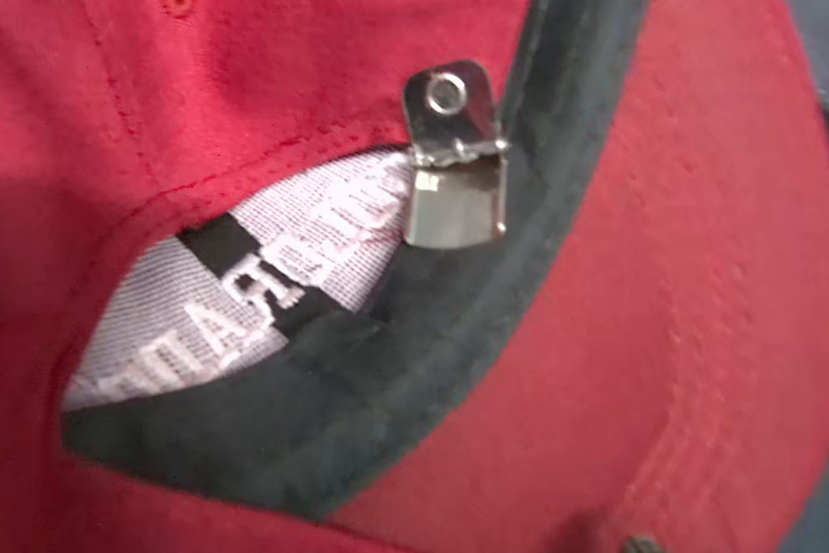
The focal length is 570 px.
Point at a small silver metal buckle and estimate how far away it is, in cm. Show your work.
Location: (459, 148)
Opposite edges: (411, 155), (503, 154)
Size in the image = sqrt((503 - 411)^2 + (155 - 154)^2) = 92 px
Actual size: about 1.6 cm
Distance = focal length * actual size / size in the image = 570 * 1.6 / 92 = 9.9 cm
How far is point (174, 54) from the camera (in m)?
0.118
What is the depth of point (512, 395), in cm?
9.7
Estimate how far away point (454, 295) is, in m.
0.096
